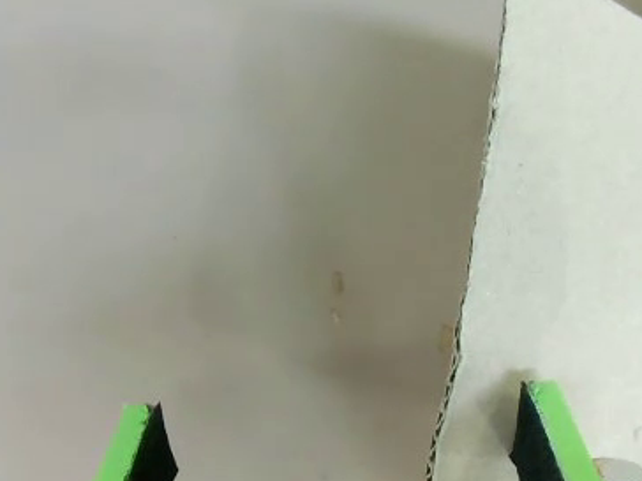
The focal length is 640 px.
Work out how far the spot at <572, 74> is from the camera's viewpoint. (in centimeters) 15.1
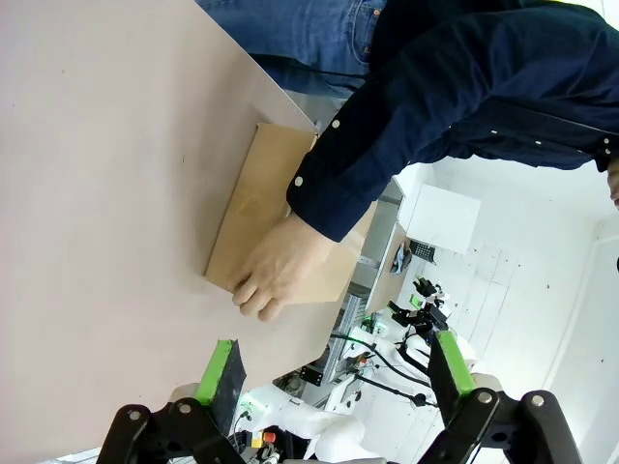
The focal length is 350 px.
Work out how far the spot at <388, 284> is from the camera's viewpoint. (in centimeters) 240.9
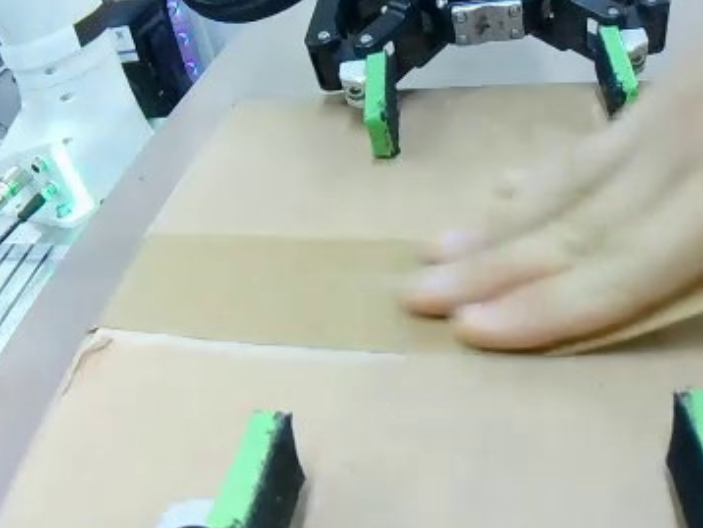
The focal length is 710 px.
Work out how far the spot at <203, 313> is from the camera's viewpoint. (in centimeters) 21.9
